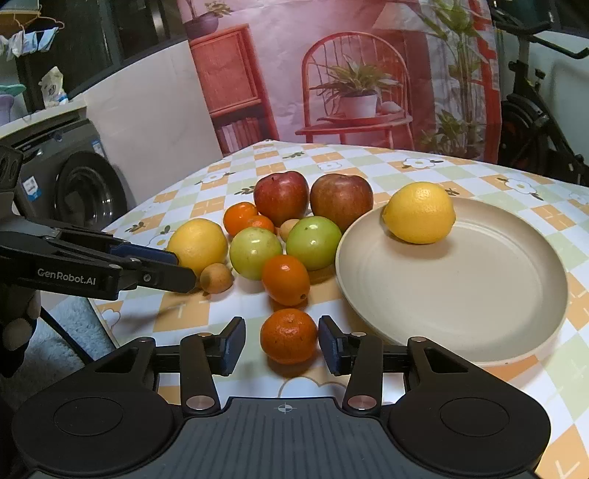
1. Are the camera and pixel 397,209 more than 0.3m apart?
No
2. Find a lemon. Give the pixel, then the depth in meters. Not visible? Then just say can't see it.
420,213, 0.204m
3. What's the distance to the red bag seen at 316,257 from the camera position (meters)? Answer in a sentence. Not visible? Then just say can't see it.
can't see it
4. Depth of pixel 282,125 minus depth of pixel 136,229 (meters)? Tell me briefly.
0.469m more distance.
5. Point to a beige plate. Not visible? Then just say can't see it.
479,295
